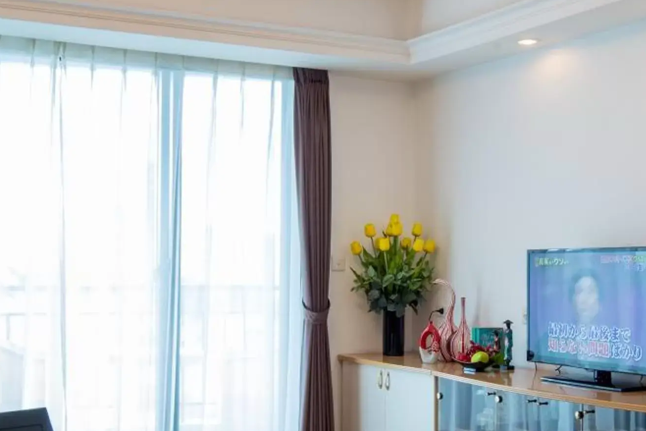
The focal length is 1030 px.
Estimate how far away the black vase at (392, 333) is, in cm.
622.3
